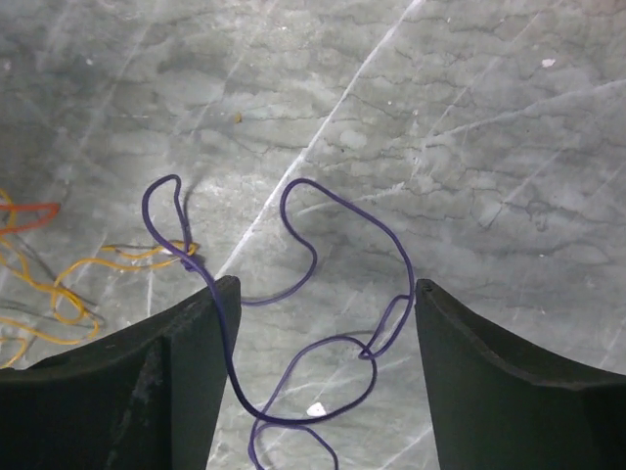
the spot at pixel <622, 90> depth value:
14.1 centimeters.
distance from camera to the spot at pixel <493, 198>:
16.1 centimeters.
the spot at pixel <172, 276> range from camera:
20.0 centimeters.
nearer item, the spot at pixel <429, 447> vs the spot at pixel <541, 273>:
The spot at pixel <541, 273>.
